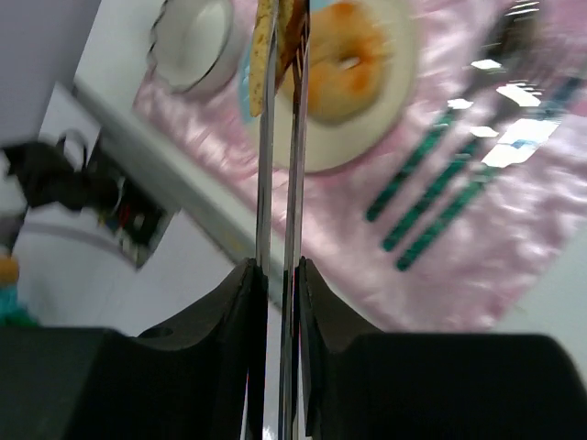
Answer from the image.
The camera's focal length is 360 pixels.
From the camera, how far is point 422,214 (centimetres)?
approx. 31.5 cm
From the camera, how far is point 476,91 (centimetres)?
approx. 29.5 cm
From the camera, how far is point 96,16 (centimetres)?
approx. 63.2 cm
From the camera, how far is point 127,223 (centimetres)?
approx. 53.8 cm
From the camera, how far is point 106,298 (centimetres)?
approx. 56.4 cm
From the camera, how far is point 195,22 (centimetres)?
approx. 47.4 cm
